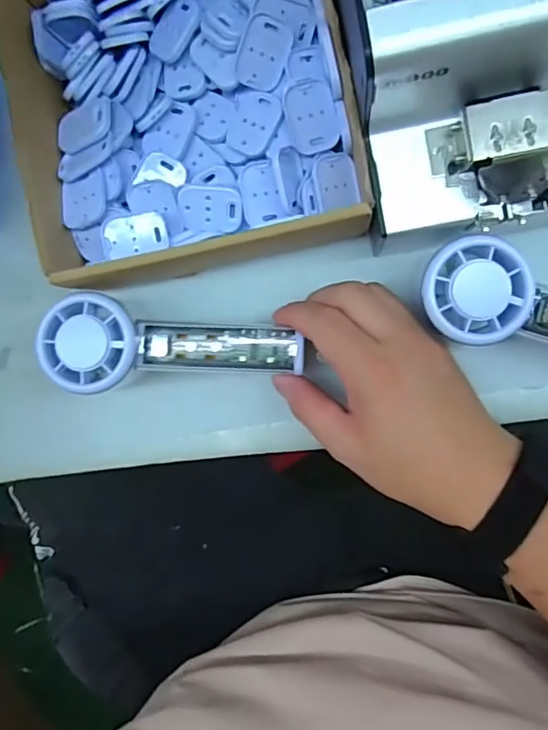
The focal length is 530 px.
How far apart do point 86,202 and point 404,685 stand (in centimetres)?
32.5

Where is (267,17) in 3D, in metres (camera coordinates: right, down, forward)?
(-0.004, -0.201, 0.296)

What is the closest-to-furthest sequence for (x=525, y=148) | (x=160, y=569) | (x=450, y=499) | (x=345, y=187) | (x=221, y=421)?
1. (x=525, y=148)
2. (x=450, y=499)
3. (x=345, y=187)
4. (x=221, y=421)
5. (x=160, y=569)

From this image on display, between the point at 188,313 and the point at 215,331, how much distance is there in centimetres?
4.7

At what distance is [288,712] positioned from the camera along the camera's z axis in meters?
0.282

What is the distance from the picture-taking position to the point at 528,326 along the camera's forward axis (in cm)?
29.2

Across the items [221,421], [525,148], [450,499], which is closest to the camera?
[525,148]

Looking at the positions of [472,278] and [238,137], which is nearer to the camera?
[472,278]

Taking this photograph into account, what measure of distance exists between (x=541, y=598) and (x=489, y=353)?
136mm

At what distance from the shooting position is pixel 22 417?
1.243ft

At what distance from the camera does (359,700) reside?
0.289 metres

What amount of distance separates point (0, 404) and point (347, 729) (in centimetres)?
29.1

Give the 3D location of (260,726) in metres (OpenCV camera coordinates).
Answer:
(-0.006, 0.177, 0.275)

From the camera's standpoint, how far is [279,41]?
0.305m

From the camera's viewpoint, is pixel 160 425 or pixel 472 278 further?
pixel 160 425

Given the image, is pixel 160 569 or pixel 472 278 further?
pixel 160 569

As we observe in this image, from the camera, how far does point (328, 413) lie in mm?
302

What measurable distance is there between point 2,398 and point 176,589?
0.644 feet

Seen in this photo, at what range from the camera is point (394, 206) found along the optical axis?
0.266m

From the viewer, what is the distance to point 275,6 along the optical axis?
0.971ft

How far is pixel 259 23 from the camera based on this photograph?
29.6cm

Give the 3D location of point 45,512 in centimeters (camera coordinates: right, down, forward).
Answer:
(-19.0, 12.1, 45.8)

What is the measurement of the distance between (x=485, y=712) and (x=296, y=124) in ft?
1.075
